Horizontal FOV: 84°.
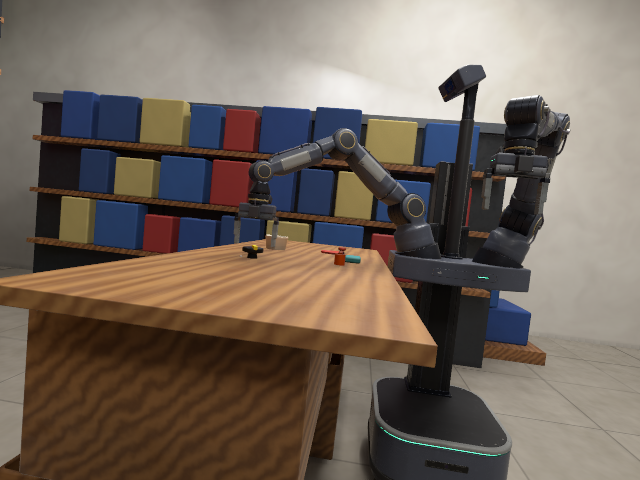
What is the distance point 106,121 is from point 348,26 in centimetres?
252.4

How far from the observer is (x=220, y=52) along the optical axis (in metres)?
3.826

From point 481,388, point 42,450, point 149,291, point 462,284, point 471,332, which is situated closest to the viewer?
point 149,291

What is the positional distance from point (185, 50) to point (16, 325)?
3091mm

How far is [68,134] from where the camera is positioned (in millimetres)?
2685

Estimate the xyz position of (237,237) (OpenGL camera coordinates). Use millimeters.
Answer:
(-265, 8, -1135)

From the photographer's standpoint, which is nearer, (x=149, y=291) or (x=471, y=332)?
(x=149, y=291)

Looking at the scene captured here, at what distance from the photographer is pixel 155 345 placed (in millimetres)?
644

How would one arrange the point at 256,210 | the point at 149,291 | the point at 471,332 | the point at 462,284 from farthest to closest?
the point at 471,332, the point at 462,284, the point at 256,210, the point at 149,291

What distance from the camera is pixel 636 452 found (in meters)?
1.665

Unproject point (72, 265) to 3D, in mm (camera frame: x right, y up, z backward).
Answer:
(-2011, -207, -2869)

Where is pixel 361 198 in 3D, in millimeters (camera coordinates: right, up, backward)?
(288, 288, -2449)

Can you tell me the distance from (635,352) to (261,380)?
4204 mm

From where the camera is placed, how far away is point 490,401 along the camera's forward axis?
2033mm

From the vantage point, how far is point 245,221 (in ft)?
8.374

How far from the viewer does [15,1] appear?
13.389 ft

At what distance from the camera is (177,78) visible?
3.894 meters

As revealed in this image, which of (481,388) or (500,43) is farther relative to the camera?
(500,43)

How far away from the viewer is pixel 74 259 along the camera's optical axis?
286.5 cm

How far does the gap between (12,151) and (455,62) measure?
5082 mm

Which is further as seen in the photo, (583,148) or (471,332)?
(583,148)

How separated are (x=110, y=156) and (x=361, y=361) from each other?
2.391 m

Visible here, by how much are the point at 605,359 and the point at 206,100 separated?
457.2 centimetres
